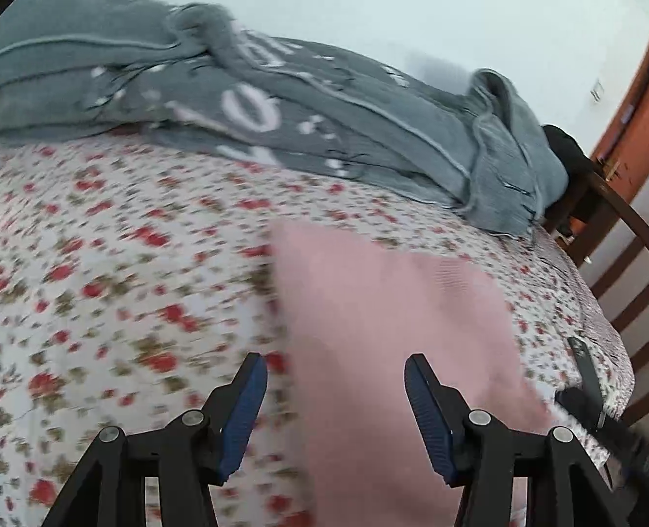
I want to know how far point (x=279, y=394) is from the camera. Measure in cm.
Depth: 19.4 cm.
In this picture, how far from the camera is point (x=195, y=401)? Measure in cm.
Point (x=195, y=401) sits about 16.6 cm away.
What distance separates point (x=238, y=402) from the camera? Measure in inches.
Maybe 3.2 in.
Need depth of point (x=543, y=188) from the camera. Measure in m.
The depth is 0.557 m.
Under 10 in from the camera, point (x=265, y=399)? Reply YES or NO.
YES.
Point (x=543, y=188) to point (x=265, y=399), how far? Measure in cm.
72.1 cm or so.
